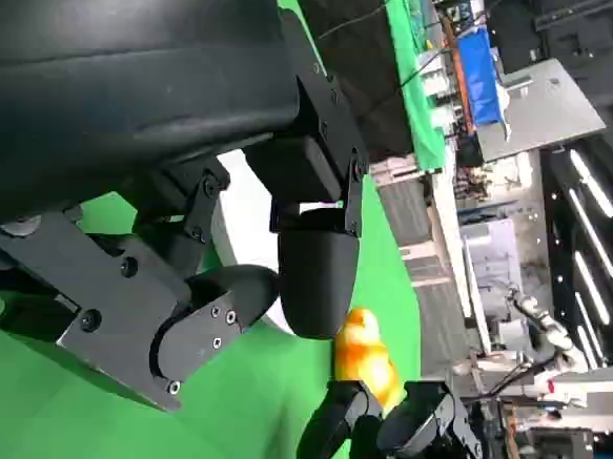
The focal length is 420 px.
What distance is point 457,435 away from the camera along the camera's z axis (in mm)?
231

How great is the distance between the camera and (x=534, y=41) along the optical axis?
209.0 cm

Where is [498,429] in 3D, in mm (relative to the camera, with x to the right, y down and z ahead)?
(1295, 1351, 2742)

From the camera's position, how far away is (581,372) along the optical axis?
2.20 m

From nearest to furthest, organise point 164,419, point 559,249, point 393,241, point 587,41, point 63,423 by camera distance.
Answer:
point 63,423 → point 164,419 → point 393,241 → point 587,41 → point 559,249

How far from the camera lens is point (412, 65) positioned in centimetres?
97.5

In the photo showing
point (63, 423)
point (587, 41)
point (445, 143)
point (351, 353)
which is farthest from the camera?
point (587, 41)

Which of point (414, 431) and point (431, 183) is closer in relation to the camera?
point (414, 431)

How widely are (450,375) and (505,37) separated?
2.00 meters

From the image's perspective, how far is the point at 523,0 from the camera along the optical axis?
6.940 feet

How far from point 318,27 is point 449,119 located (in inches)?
16.81

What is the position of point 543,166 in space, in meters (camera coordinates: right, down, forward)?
(2.800, -0.750, 4.873)

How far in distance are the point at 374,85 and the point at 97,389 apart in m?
0.97

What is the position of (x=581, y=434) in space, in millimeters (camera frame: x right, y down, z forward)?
(1688, 1263, 2489)

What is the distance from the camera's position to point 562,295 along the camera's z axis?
16.680 ft

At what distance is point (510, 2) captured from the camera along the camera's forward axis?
2153mm

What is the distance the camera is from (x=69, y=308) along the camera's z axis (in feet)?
0.25

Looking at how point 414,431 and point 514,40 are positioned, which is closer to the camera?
point 414,431

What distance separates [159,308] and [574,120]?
1.53 metres

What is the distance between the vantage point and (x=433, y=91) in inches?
41.24

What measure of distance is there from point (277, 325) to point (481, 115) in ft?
3.45

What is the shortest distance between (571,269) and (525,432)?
114.90 inches

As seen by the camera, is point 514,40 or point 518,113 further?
point 514,40
